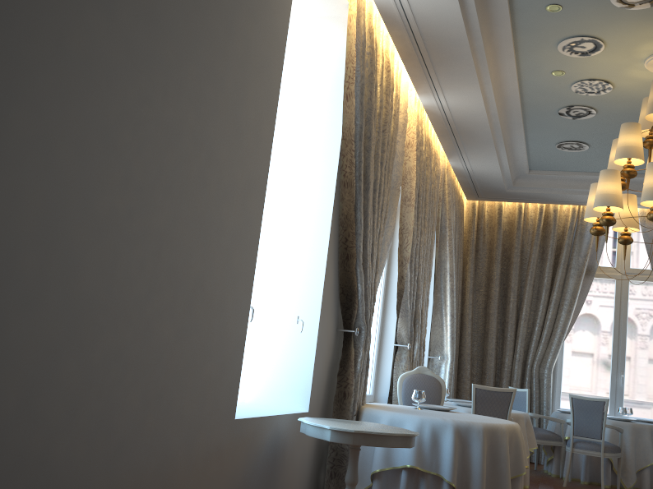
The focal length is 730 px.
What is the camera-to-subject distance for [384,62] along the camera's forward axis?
6.81 m

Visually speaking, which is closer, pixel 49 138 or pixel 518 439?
pixel 49 138

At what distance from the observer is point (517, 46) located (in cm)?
689

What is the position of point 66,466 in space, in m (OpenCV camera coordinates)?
(-1.02, 0.87, 2.89)

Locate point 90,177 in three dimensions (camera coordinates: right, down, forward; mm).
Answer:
(-932, -263, 2911)

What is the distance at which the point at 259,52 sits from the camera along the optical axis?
4.35 meters

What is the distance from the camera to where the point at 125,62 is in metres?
3.08

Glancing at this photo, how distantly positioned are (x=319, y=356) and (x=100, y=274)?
3025mm

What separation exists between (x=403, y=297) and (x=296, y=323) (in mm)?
2963

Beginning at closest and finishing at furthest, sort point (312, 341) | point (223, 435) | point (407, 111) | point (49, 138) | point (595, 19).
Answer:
point (49, 138) → point (223, 435) → point (312, 341) → point (595, 19) → point (407, 111)

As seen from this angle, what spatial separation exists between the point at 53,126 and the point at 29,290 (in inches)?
23.6

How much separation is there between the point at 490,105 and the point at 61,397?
6.19 meters

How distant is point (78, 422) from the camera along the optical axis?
9.67ft

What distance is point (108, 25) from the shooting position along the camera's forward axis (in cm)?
295

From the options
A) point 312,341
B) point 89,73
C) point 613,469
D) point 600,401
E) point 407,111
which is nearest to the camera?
point 89,73

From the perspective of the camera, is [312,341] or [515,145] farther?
[515,145]

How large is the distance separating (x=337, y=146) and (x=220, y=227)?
2198 millimetres

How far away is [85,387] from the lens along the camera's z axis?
2974 mm

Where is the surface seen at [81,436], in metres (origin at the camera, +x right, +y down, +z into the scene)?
(-0.98, 0.77, 2.97)

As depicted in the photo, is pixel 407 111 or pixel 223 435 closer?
pixel 223 435

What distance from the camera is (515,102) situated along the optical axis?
8.14 m

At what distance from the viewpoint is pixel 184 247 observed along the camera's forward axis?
3.66 meters

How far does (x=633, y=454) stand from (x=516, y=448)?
4098 mm
